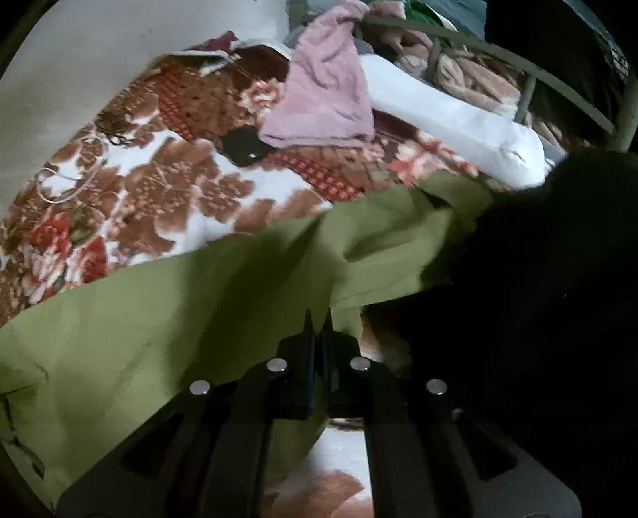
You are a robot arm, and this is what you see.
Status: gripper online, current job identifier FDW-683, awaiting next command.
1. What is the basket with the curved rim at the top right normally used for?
It is normally used for holding items such as laundry or clothing.
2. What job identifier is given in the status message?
FDW-683
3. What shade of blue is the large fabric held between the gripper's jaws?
The fabric at the gripper's jaws is not blue; it is olive green.
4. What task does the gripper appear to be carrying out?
The gripper appears to be picking up or handling a piece of fabric, possibly while sorting laundry.
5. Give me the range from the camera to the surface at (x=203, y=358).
16.5cm.
